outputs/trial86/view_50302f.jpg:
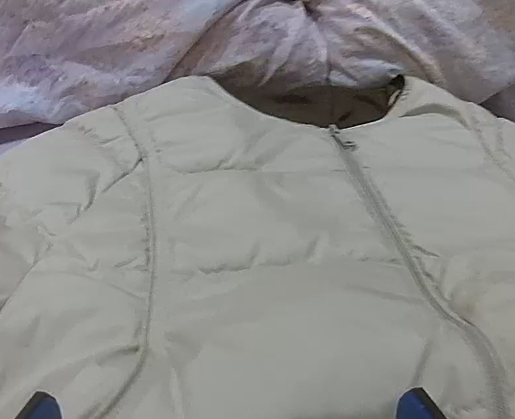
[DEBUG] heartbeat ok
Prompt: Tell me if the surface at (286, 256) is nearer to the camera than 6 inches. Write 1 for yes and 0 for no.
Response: 0

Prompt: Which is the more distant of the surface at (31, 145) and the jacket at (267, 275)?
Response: surface at (31, 145)

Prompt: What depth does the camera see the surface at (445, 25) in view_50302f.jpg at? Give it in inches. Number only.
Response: 15.0

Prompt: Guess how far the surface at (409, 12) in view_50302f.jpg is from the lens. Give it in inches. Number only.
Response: 14.8

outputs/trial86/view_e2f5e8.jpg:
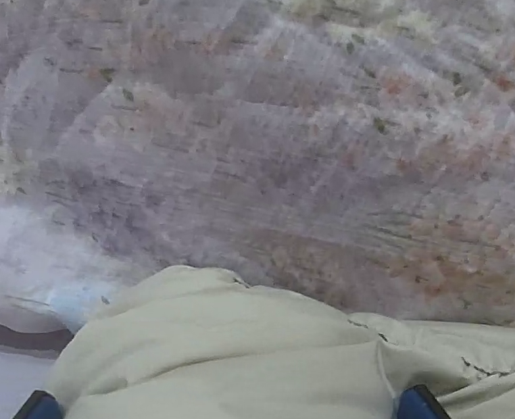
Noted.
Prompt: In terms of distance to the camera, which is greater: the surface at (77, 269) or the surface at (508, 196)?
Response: surface at (77, 269)

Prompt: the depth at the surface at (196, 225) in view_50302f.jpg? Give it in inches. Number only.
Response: 9.3

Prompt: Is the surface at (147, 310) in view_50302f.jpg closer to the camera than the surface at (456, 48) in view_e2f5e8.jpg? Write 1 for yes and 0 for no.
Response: 0

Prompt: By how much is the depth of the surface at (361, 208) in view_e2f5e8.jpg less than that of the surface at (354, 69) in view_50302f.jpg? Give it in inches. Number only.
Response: 11.2

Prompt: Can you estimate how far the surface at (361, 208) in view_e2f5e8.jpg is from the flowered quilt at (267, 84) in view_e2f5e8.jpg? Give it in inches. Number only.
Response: 1.8

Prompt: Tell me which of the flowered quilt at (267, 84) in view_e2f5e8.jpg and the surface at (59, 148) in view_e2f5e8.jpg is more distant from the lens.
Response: surface at (59, 148) in view_e2f5e8.jpg

